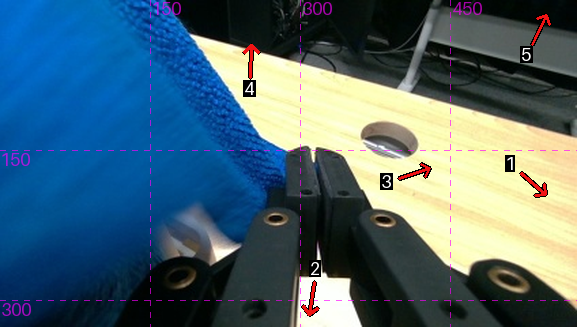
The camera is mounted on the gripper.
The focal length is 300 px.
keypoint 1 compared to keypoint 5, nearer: Keypoint 1
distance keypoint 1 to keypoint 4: 150.2 centimetres
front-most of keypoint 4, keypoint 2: Keypoint 2
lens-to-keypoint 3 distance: 24.1 centimetres
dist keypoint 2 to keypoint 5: 183.6 centimetres
